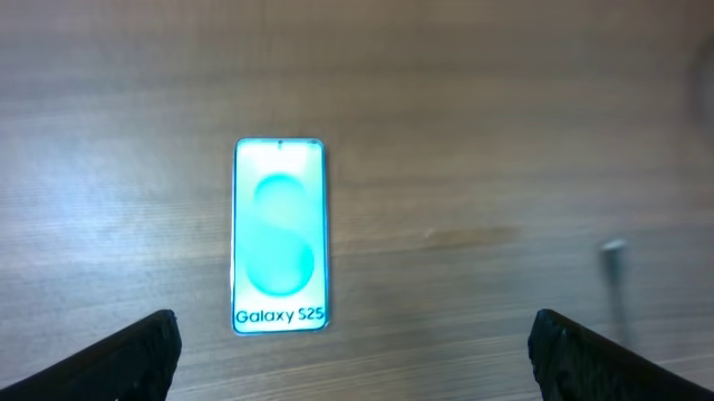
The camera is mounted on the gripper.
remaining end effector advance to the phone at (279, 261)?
around 153 mm
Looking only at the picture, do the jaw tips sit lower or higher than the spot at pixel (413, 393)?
higher
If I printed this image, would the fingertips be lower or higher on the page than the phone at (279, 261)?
lower
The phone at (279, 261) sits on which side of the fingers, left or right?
left
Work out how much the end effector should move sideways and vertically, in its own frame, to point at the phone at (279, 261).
left by 58 mm; down by 87 mm
